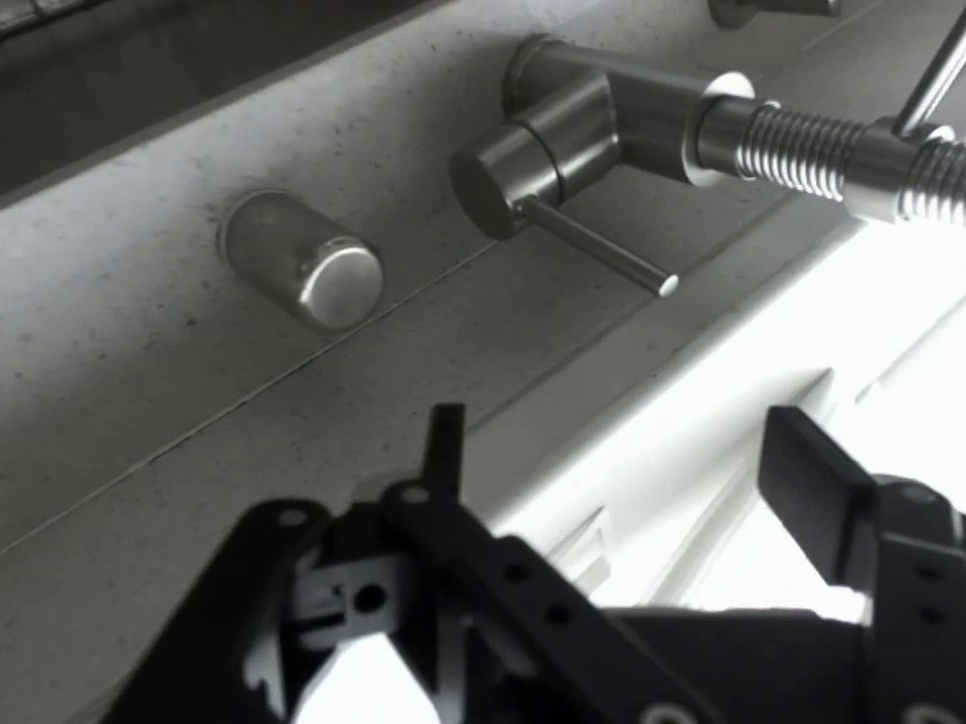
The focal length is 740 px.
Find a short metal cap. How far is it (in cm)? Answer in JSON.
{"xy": [303, 261], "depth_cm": 28.2}
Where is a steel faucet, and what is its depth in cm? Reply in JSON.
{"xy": [648, 110], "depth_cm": 31.4}
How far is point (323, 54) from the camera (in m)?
0.322
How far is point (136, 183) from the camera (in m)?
0.289
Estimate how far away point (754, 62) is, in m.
0.486
